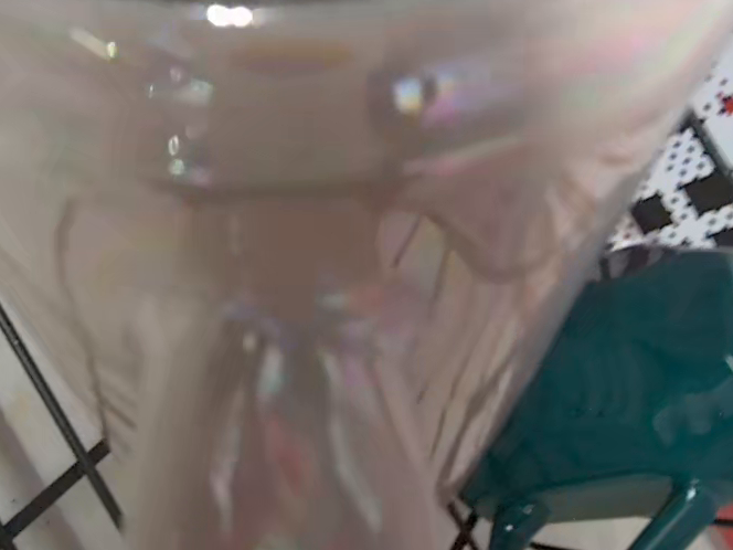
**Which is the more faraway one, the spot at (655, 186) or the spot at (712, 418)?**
the spot at (655, 186)

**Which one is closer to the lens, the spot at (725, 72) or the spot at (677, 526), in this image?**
the spot at (677, 526)

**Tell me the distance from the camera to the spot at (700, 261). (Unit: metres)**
0.239 metres

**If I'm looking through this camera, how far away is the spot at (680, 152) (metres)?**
0.429 metres

